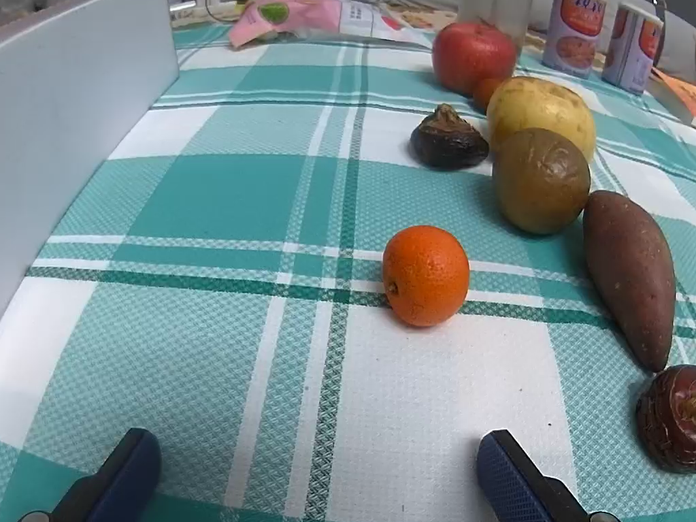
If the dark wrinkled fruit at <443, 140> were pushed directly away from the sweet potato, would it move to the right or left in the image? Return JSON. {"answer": "left"}
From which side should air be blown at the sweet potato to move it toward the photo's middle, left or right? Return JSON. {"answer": "right"}
